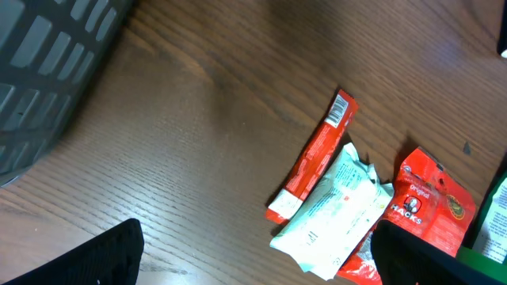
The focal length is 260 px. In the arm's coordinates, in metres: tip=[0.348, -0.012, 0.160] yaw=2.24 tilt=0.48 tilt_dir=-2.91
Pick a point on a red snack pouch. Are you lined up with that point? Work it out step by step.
Red snack pouch: at (310, 165)
Going straight down, the gripper lands at: (218, 172)
Error right in the picture ~ 0.095 m
Error up in the picture ~ 0.007 m
Picture right, in the arm's axes = (cos(yaw), sin(yaw)) = (cos(2.24), sin(2.24)) = (-0.620, 0.784)
Picture up, in the arm's axes = (-sin(yaw), cos(yaw)) = (-0.784, -0.620)
Move = error right * picture right + error up * picture up = 0.095 * (-0.620, 0.784) + 0.007 * (-0.784, -0.620) = (-0.064, 0.070) m
Target = tip + move = (0.348, -0.012) + (-0.064, 0.070) = (0.284, 0.058) m
Length of the move = sqrt((-0.064)**2 + 0.070**2) = 0.095 m
Lined up (within 0.02 m)? 0.095 >= 0.02, so no
